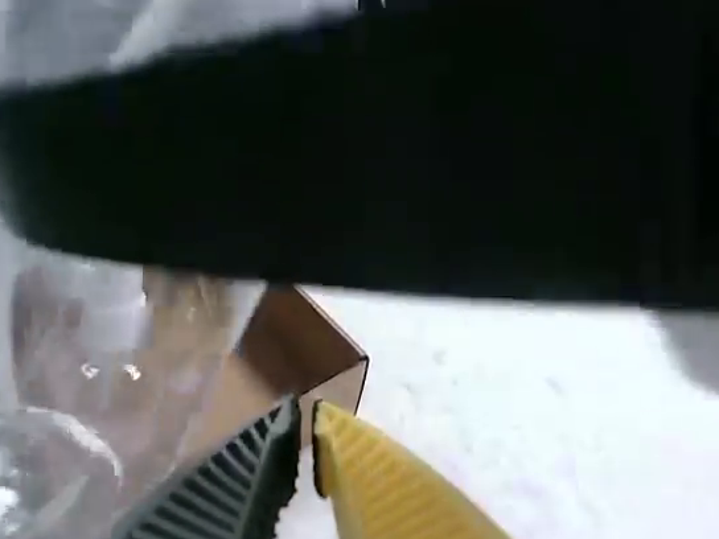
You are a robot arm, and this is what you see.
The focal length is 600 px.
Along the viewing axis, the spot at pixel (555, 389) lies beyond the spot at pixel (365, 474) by 0.254 metres.
